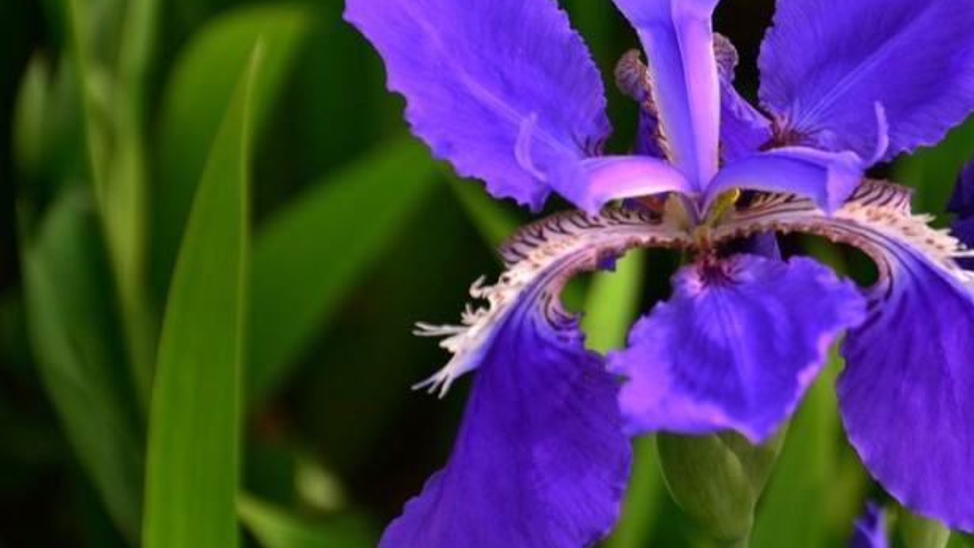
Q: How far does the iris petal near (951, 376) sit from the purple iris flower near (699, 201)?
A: 4.0 centimeters
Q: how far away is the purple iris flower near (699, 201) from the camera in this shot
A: 32.4 centimeters
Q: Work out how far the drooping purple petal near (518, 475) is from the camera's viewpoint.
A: 30.3 centimeters
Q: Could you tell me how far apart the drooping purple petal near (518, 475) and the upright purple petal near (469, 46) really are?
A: 5.3 centimeters
